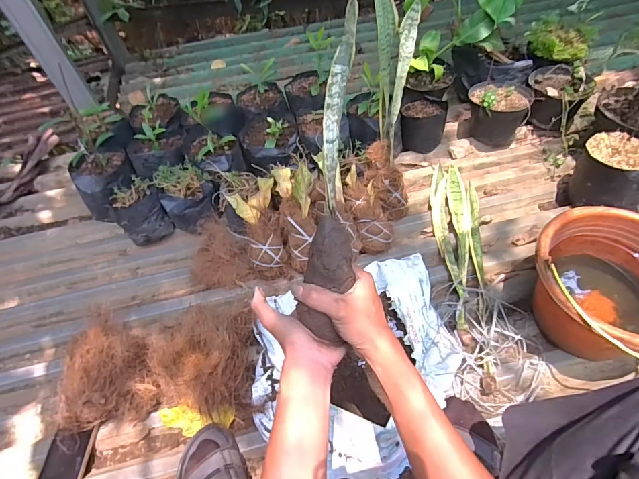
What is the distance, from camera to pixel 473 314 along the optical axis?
0.775m

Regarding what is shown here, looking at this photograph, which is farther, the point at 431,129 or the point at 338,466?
the point at 431,129

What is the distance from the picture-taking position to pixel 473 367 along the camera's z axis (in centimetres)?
72.6

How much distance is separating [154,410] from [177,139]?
681 millimetres

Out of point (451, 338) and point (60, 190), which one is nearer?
point (451, 338)

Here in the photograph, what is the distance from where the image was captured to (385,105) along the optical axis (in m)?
0.853

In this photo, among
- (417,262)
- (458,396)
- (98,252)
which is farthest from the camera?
(98,252)

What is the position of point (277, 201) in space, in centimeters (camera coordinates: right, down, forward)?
(-9.5, -8.8, 90.0)

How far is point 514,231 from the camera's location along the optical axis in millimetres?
925

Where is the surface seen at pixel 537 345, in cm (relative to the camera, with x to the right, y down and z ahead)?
(42.4, 20.5, 73.3)

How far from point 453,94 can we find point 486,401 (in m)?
0.953

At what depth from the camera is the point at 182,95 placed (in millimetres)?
1398

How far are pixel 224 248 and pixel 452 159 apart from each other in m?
0.677

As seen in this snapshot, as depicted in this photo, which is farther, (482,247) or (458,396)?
(482,247)

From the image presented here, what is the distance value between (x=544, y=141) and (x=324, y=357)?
1032 mm

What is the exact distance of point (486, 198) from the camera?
99.6 centimetres

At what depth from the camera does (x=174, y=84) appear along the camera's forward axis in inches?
57.14

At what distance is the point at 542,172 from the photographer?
104.1 centimetres

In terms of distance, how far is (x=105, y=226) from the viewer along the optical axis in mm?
1080

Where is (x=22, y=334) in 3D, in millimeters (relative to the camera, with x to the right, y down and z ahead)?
(-655, 210, 888)

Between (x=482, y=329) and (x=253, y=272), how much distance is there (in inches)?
19.98

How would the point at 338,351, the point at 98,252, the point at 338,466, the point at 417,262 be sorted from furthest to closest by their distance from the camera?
1. the point at 98,252
2. the point at 417,262
3. the point at 338,466
4. the point at 338,351

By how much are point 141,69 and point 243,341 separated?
4.251 feet
